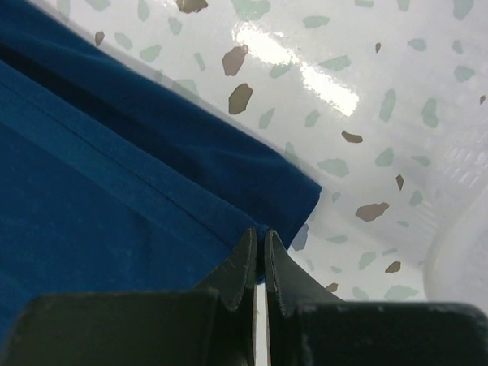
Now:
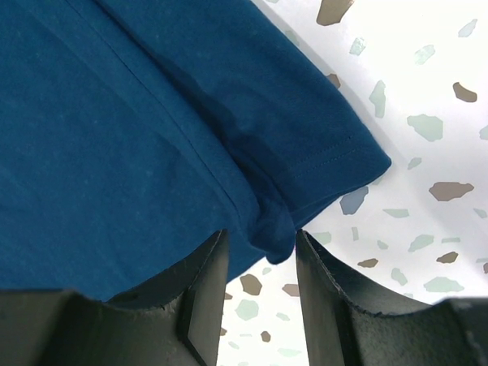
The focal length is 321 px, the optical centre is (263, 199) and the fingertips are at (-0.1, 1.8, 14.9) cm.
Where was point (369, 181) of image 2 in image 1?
[307, 217]
